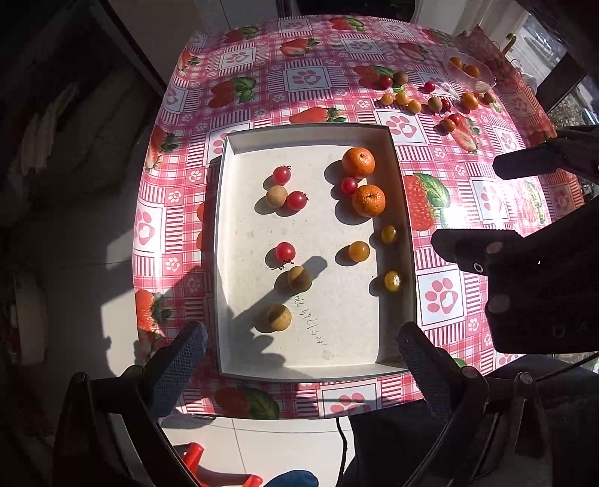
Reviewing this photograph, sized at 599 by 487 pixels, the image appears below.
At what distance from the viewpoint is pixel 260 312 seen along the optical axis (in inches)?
10.13

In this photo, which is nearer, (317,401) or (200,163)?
(317,401)

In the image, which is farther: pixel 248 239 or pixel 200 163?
pixel 200 163

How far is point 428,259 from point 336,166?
165mm

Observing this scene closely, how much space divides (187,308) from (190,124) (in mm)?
287

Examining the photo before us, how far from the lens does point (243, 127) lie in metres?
0.300

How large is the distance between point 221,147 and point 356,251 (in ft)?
0.789

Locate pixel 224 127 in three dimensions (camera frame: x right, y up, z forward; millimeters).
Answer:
(-119, 196, 303)

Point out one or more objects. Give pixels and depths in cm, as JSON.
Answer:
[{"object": "white tray", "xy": [225, 262], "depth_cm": 26.6}]

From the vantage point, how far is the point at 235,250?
27.1 cm

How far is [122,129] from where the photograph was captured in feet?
2.471

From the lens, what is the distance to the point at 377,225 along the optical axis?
26.3 centimetres

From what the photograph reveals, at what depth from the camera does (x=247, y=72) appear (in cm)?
32.2

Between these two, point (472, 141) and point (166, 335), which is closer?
point (166, 335)

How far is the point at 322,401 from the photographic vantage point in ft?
0.779

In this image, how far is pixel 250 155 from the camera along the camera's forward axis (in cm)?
28.9

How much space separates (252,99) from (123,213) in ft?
3.356

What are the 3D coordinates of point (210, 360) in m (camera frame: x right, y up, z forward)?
(-0.114, -0.131, 0.253)
